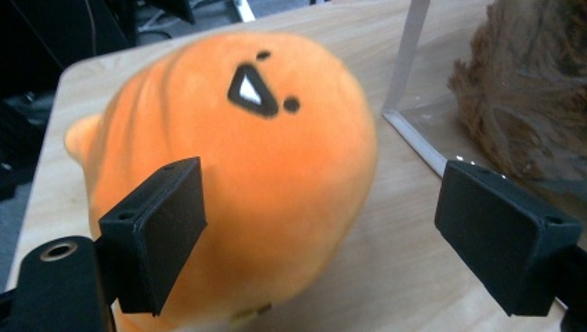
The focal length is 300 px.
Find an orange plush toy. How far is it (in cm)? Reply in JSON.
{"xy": [249, 101], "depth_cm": 11.1}
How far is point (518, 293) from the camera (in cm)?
6.7
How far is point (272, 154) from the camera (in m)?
0.104
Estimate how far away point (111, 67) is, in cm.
32.5
